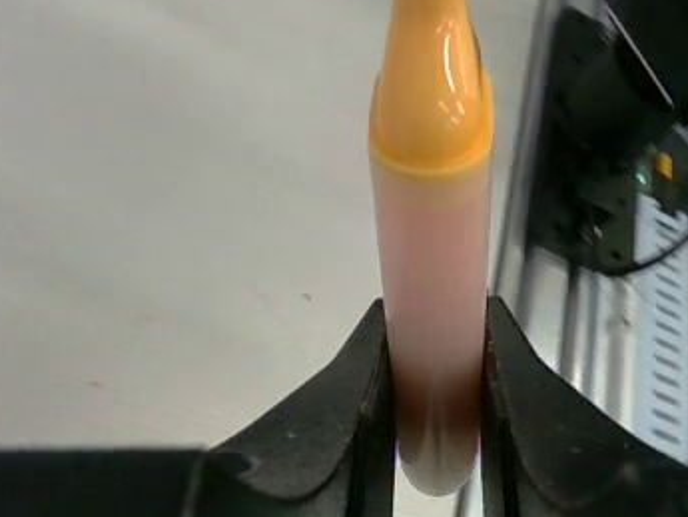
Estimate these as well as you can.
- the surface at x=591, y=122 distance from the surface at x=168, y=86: 23.5 centimetres
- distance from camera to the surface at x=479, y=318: 11.1 centimetres
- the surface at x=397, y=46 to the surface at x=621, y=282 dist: 39.4 centimetres
